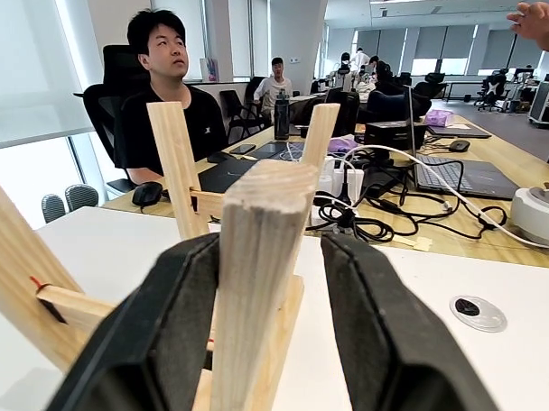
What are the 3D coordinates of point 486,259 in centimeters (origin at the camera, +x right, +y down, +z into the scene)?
(33.9, 8.6, 43.9)

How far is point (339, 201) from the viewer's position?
0.518 meters

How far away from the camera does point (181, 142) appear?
0.233 m

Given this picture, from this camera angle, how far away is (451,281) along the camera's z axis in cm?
37.7

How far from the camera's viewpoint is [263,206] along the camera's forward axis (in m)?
0.081

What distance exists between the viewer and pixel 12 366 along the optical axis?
0.856 ft

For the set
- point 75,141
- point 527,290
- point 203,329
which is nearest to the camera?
point 203,329

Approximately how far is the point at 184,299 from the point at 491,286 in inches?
17.51

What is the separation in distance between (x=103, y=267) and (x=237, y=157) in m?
0.705

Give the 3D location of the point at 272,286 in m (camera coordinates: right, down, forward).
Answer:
(-0.001, 0.027, 0.090)

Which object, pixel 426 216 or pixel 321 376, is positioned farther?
pixel 426 216

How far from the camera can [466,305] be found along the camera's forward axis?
0.335 metres

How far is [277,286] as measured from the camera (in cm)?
9.1

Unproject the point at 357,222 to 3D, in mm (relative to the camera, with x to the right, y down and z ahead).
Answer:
(148, 31, 492)

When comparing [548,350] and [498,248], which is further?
[498,248]

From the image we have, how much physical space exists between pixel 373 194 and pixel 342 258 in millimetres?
638

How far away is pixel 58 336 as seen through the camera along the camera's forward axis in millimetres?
161

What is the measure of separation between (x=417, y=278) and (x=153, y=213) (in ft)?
1.741

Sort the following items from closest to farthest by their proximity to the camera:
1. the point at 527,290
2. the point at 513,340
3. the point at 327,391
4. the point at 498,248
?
the point at 327,391
the point at 513,340
the point at 527,290
the point at 498,248

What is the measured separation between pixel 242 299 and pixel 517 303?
409 millimetres

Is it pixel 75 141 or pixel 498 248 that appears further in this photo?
pixel 75 141

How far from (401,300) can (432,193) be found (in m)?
0.737

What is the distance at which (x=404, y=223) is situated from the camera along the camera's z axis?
553 millimetres
